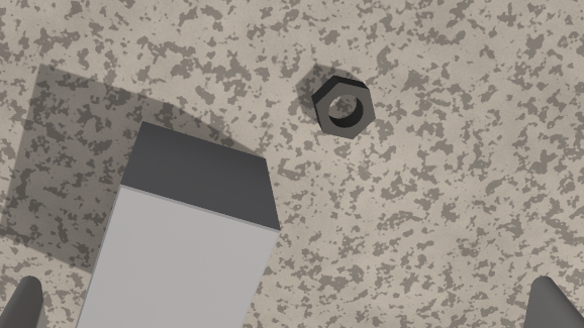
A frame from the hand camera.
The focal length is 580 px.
- lateral correction for the box seen at (180, 244): left
- fingertip plane to the nut seen at (350, 121) (centimetres): 15
- the nut seen at (350, 121) left/right of gripper: right
- the box seen at (180, 244) forward distance from tips along the gripper's axis (centimetres): 8
- fingertip-to-surface at (558, 162) distance (centimetres): 23
- TCP lateral offset to the surface at (123, 305) (centimetres): 6 left
- remaining stroke from the gripper tips to the surface at (123, 305) (centimetres): 8
